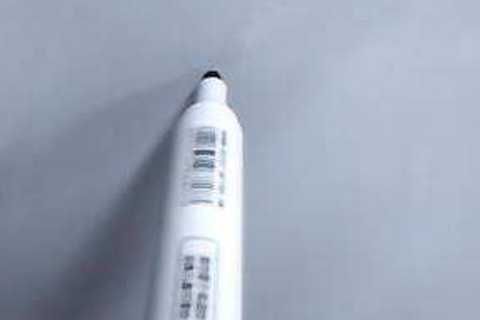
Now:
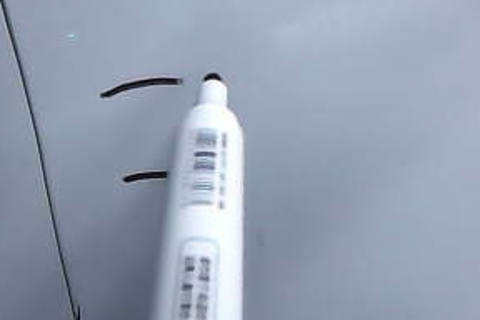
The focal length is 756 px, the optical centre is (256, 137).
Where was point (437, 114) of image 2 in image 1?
[118, 75]
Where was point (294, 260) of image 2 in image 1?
[31, 215]
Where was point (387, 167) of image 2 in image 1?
[88, 125]
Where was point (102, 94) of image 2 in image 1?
out of view
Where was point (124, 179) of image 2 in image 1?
out of view
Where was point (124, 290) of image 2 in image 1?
out of view
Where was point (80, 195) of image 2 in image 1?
out of view
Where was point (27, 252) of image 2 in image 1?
out of view
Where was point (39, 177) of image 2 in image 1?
out of view
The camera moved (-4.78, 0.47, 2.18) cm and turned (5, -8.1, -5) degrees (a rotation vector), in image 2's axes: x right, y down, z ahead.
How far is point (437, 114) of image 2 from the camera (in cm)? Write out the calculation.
In image 1: (118, 75)
Lens distortion: small
Without the rotation = (118, 75) rotated by (-5, 8.1, 5) degrees = (230, 135)
Disparity in x = 230 - 437 = -207 px
Pixels from centre = 230 - 256 = -26 px
Depth = (focal length * move right - pixels from centre * move ahead) / disparity = (756 * (-4.78) - (-26) * 2.18) / (-207) = (-3613.68 - (-56.68)) / (-207) = -3557 / (-207) = 17.2 cm
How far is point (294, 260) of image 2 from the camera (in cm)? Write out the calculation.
In image 1: (31, 215)
Lens distortion: small
Without the rotation = (31, 215) rotated by (-5, 8.1, 5) degrees = (133, 264)
Disparity in x = 133 - 294 = -161 px
Pixels from centre = 133 - 256 = -123 px
Depth = (focal length * move right - pixels from centre * move ahead) / disparity = (756 * (-4.78) - (-123) * 2.18) / (-161) = (-3613.68 - (-268.14)) / (-161) = -3345.54 / (-161) = 20.8 cm
